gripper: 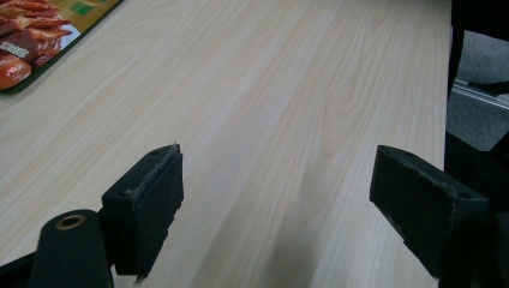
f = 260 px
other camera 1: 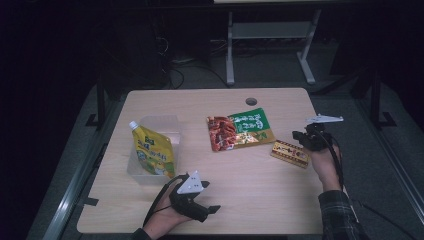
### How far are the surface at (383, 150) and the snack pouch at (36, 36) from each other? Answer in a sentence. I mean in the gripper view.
The segment joining the surface at (383, 150) and the snack pouch at (36, 36) has a length of 24.9 centimetres.

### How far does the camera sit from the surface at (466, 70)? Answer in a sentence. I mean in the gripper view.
Seen from the camera, the surface at (466, 70) lies at a depth of 122.8 centimetres.

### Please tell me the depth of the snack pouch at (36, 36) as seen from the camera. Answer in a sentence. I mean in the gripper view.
The snack pouch at (36, 36) is at a depth of 19.5 centimetres.

